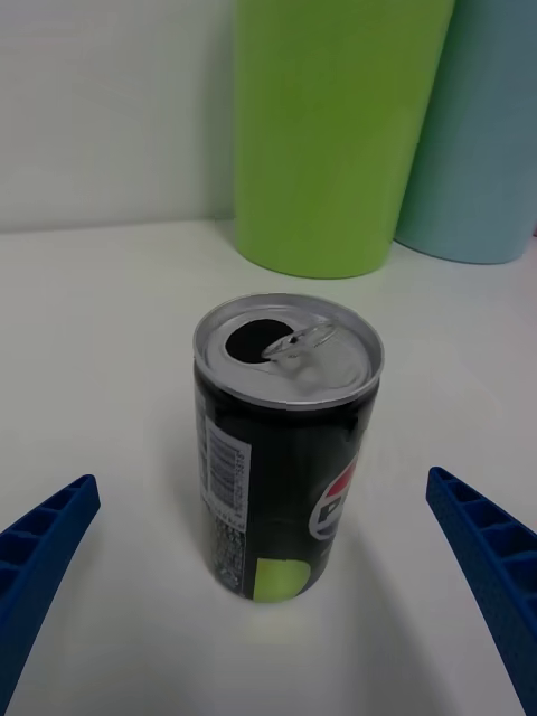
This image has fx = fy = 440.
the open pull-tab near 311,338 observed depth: 128 millimetres
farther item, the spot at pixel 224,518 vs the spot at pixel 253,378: The spot at pixel 224,518
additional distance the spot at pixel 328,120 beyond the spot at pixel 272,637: 145 millimetres
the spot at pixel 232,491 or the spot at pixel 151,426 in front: The spot at pixel 232,491
